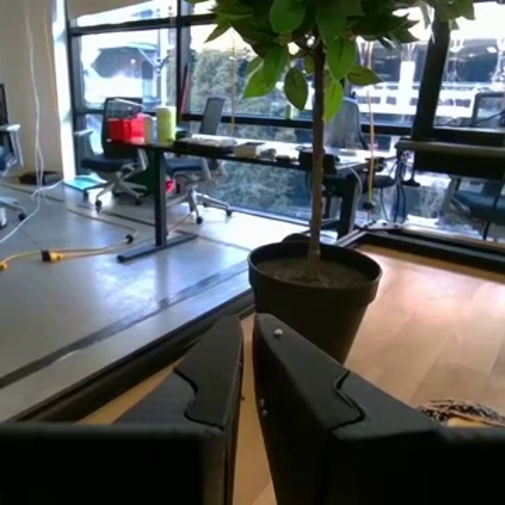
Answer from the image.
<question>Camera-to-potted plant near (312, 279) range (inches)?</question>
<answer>About 15.1in from the camera.</answer>
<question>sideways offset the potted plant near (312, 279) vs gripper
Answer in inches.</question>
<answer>3.1in to the right to line up with the potted plant near (312, 279).</answer>
